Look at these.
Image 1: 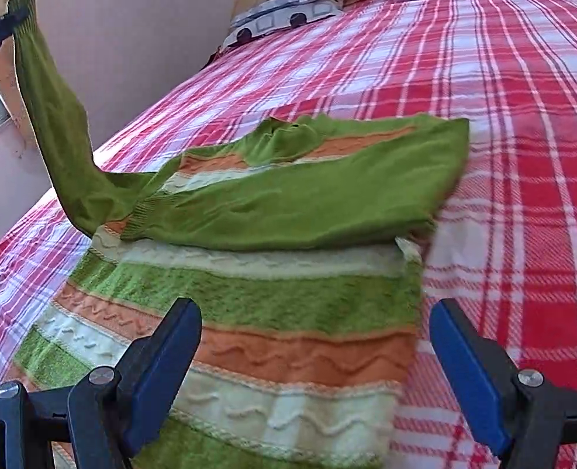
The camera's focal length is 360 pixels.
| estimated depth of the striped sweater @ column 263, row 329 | 8.7 inches |
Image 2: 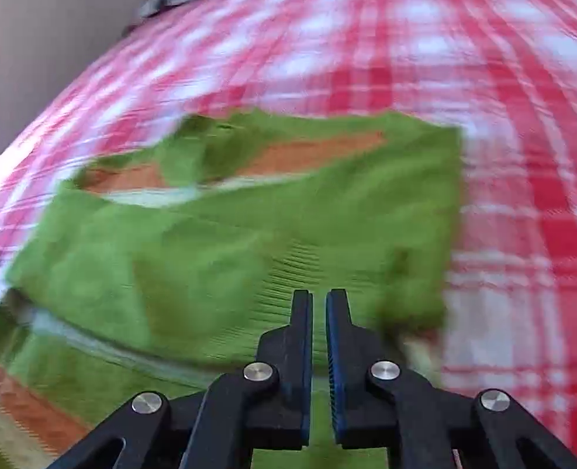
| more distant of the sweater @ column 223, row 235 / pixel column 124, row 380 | the sweater @ column 223, row 235 |
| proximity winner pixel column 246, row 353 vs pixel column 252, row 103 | pixel column 246, row 353 |
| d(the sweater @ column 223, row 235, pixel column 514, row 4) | 22.0 inches |
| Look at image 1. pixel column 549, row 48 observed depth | 15.1 inches |
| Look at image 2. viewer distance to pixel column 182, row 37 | 29.6 inches |
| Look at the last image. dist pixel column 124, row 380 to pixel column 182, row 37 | 32.0 inches |
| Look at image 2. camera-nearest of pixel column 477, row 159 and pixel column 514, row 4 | pixel column 477, row 159 |
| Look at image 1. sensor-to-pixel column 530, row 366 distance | 5.4 inches |
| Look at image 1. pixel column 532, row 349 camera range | 5.6 inches |
